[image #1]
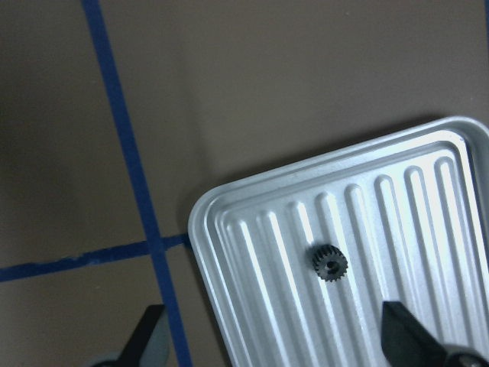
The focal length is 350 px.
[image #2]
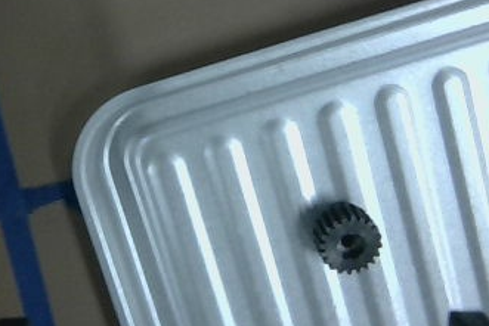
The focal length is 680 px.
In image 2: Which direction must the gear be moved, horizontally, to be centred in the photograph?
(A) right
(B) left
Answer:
(B) left
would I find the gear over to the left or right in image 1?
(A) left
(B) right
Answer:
(B) right
